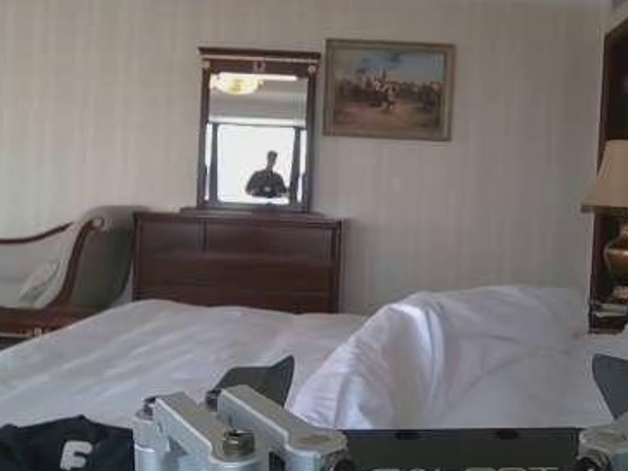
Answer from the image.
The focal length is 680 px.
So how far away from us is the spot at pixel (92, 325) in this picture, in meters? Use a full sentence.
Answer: From the viewpoint of this photo, the spot at pixel (92, 325) is 1.96 metres away.
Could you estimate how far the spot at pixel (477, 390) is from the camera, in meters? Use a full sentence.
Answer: The depth of the spot at pixel (477, 390) is 1.09 metres.
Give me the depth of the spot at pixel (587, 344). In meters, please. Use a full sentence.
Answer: The spot at pixel (587, 344) has a depth from the camera of 2.13 metres.
